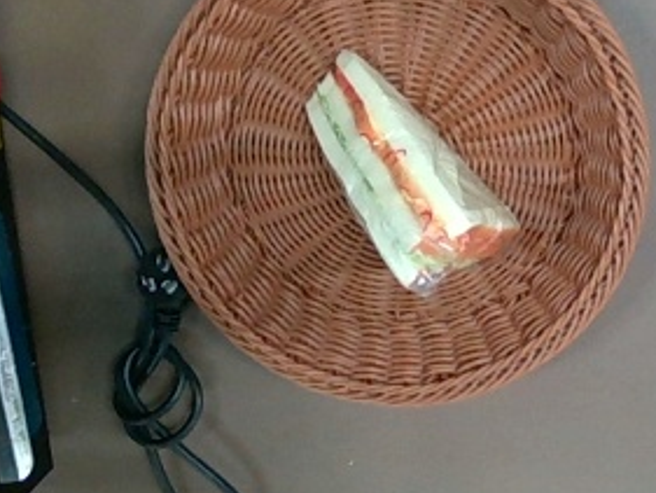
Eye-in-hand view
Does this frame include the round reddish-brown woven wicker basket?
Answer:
yes
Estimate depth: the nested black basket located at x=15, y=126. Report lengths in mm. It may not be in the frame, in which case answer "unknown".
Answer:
unknown
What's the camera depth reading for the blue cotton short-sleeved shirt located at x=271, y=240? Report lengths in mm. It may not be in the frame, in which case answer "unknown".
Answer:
unknown
